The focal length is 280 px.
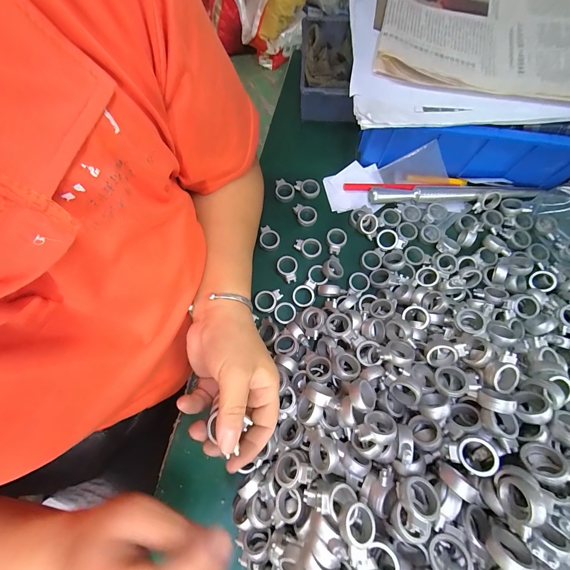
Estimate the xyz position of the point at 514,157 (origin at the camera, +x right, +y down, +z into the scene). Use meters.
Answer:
(0.278, -0.155, 0.336)

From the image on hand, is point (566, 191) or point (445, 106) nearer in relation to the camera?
point (445, 106)

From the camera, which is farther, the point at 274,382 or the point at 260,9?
the point at 260,9

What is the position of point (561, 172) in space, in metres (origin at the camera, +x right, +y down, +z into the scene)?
(0.351, -0.143, 0.351)

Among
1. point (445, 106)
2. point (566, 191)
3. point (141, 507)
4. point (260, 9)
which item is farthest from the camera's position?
point (260, 9)

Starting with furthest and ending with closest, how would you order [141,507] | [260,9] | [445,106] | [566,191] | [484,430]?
[260,9] → [566,191] → [445,106] → [484,430] → [141,507]

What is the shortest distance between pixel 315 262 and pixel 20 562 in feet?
1.131

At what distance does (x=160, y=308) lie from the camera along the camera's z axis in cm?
22.2

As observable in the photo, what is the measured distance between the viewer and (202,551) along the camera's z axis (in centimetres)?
16.9

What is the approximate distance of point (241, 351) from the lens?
0.207m

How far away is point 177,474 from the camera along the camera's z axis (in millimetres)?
278

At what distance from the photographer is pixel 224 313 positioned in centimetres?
22.5

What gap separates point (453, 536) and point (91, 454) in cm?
38.2

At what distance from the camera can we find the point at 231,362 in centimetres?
20.2

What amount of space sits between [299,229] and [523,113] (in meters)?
0.272

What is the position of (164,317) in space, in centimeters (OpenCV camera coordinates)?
(-10.0, 2.7, 22.9)

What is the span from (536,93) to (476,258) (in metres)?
0.182

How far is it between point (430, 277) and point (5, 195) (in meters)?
0.374

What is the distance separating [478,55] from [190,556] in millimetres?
523

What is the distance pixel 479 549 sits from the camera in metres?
0.191

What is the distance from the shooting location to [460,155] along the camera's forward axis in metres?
0.348

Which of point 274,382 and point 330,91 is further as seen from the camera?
point 330,91

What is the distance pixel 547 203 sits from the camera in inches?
14.25
